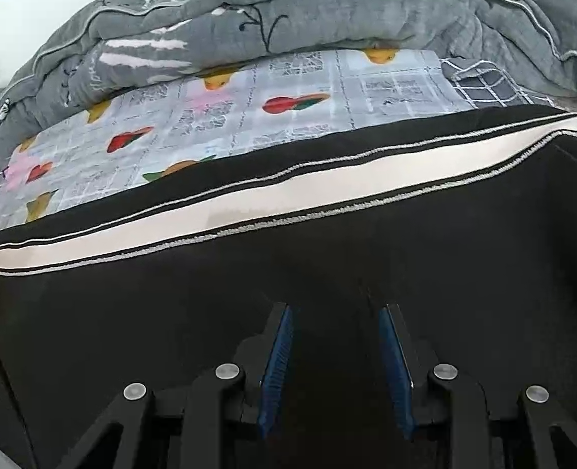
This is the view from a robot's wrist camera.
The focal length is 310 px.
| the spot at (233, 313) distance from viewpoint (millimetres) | 166 |
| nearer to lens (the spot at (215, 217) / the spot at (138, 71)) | spot at (215, 217) |
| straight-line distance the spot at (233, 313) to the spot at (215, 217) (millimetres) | 70 |
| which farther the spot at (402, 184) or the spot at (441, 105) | spot at (441, 105) |
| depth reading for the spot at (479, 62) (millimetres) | 317 |
